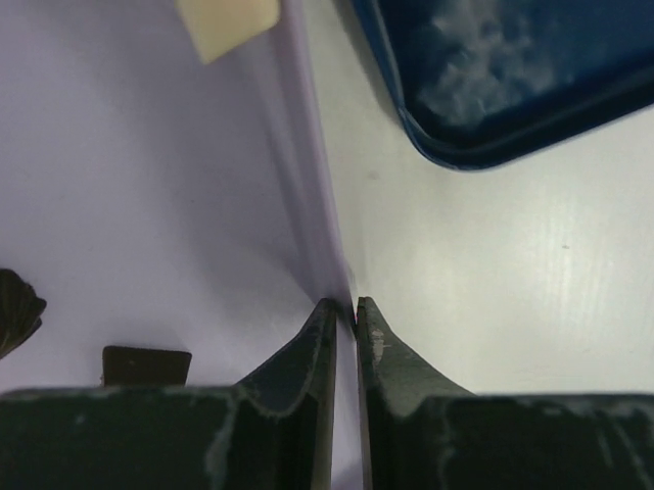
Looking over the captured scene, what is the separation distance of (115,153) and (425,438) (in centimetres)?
10.1

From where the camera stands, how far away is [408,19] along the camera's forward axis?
101mm

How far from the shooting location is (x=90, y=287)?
0.13 meters

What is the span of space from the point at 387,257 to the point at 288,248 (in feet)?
0.11

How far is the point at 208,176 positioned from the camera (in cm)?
11.5

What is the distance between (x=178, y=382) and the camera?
0.514ft

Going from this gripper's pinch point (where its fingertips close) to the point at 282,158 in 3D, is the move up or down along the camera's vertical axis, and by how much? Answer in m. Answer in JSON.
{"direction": "up", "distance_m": 0.042}

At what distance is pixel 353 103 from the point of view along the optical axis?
0.11m

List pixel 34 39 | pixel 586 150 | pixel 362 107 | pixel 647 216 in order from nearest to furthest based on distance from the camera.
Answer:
pixel 34 39 < pixel 362 107 < pixel 586 150 < pixel 647 216

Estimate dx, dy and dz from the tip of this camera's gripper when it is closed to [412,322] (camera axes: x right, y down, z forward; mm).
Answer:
(26, 10, 18)

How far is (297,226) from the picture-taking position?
0.13 meters

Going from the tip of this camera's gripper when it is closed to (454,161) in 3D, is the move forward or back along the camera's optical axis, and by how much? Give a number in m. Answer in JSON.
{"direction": "back", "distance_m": 0.023}

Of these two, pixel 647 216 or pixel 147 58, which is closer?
pixel 147 58

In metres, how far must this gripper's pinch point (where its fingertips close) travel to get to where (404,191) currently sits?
0.04

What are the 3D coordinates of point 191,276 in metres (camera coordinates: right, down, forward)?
(-0.040, 0.009, 0.135)

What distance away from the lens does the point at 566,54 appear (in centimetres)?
11.2

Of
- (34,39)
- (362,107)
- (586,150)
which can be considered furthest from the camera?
(586,150)

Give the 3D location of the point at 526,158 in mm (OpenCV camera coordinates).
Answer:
(61, -26, 131)

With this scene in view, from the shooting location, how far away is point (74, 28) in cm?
9.1

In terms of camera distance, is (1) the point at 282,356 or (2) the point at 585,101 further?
(2) the point at 585,101

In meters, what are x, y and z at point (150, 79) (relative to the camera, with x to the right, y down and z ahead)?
(-0.038, -0.036, 0.098)

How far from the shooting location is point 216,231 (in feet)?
0.41

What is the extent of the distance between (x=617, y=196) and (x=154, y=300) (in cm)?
15.9

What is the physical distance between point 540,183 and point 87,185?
0.427 feet

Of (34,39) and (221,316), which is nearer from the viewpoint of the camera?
(34,39)

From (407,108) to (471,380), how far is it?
13.8cm
